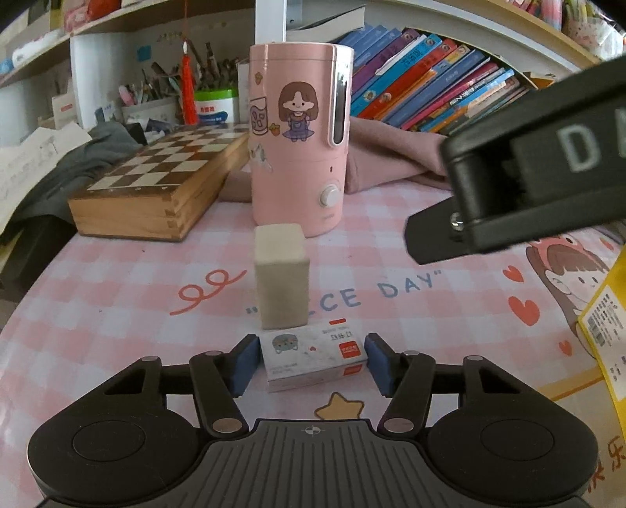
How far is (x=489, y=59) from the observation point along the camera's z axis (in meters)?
0.348

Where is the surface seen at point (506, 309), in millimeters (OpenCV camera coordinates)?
(156, 32, 199)

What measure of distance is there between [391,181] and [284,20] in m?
0.272

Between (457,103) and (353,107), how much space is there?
0.631ft

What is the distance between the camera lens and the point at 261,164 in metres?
0.221

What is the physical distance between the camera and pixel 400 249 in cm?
25.2

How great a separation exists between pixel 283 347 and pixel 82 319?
0.161 meters

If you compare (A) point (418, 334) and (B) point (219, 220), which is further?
(B) point (219, 220)

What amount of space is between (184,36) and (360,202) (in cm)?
63.3

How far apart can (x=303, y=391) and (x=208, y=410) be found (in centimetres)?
9.0

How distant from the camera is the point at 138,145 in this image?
0.346 m

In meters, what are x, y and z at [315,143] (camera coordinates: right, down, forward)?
(0.001, -0.094, 0.202)

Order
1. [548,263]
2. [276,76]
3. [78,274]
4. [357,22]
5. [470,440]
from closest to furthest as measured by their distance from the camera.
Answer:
1. [470,440]
2. [276,76]
3. [78,274]
4. [548,263]
5. [357,22]

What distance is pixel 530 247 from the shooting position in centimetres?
27.3

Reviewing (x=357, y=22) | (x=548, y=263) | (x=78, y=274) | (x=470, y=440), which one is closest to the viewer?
(x=470, y=440)

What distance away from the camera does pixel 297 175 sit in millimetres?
218

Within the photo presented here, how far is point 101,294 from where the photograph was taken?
189mm

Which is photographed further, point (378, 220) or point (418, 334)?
point (378, 220)

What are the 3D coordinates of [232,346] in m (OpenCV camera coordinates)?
(-0.049, 0.046, 0.168)

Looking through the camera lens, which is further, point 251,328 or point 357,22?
point 357,22

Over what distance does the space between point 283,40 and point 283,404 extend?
412mm

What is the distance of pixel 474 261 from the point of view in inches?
9.61

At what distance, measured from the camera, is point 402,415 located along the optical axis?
0.211 ft
